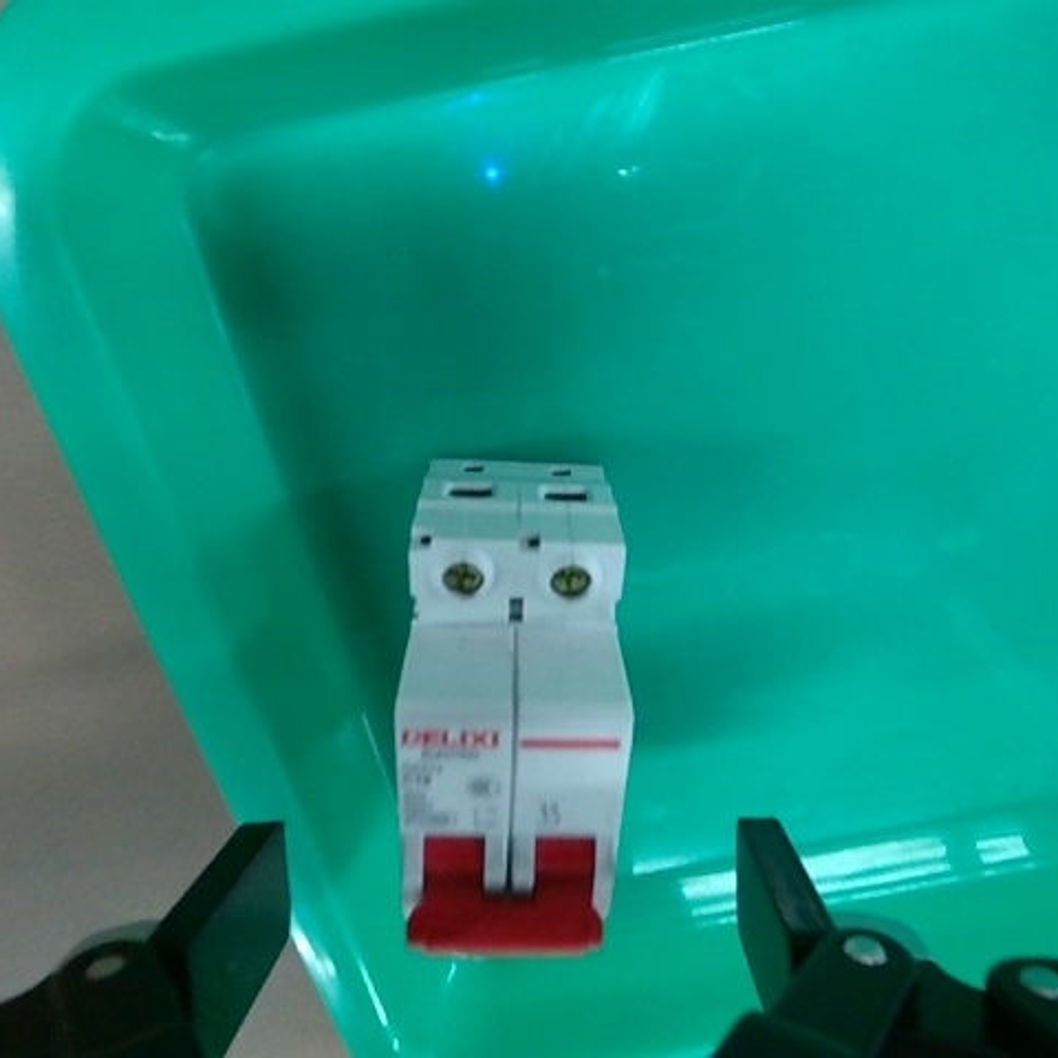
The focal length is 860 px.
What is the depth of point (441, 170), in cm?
15.4
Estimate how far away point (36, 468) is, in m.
0.176
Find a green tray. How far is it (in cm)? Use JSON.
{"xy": [871, 441], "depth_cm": 18.3}
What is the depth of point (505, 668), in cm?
14.0
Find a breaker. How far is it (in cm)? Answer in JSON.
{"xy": [512, 695], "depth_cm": 13.6}
